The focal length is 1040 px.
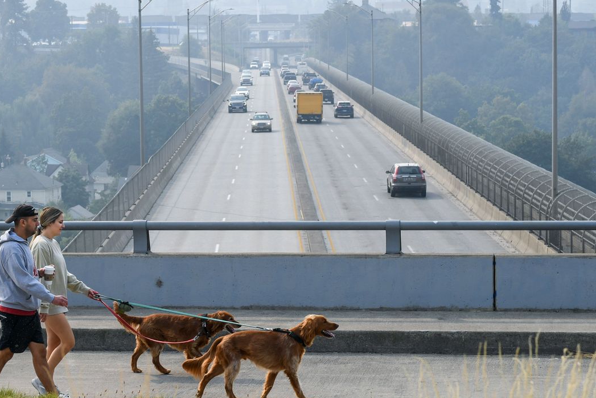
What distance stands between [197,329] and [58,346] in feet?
4.26

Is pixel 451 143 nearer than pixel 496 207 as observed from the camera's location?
No

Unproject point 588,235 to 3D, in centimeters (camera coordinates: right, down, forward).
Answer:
(657, 83, 2342)

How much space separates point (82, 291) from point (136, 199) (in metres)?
33.7

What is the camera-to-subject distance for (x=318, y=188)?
51873 millimetres

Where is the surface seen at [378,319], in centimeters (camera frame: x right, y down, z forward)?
(85, 126, 1085)

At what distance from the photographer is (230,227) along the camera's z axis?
11962mm

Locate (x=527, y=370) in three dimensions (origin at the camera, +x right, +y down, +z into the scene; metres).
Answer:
(1.32, 0.98, 5.94)

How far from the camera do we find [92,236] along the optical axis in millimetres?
24775

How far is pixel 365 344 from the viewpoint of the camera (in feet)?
33.5

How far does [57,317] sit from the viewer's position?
336 inches

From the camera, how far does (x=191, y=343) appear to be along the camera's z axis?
9298 millimetres

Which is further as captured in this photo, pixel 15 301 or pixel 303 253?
pixel 303 253

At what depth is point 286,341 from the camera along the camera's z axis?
8.38 m

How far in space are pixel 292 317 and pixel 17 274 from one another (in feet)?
12.5

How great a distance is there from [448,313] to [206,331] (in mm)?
3052

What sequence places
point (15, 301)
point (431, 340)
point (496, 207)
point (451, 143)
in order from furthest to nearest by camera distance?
point (451, 143) > point (496, 207) > point (431, 340) > point (15, 301)

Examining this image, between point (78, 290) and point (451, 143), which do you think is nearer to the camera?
point (78, 290)

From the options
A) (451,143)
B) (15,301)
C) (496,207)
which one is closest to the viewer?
(15,301)

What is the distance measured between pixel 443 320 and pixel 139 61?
123ft

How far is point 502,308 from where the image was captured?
36.7ft

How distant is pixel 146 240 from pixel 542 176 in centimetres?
2343

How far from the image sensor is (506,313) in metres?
11.1
